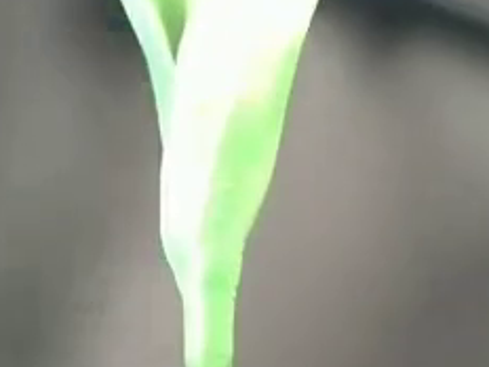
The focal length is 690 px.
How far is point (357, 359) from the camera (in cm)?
26.3
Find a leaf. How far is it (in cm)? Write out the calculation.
Location: (251, 15)
Opposite edges: (169, 112), (279, 141)
Apparent size = sqrt((279 - 169)^2 + (141 - 112)^2) = 114 px
Physical size: about 1.7 cm
Depth = focal length * physical size / apparent size = 690 * 1.7 / 114 = 10.3 cm
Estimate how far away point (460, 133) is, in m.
0.326
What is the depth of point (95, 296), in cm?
25.1
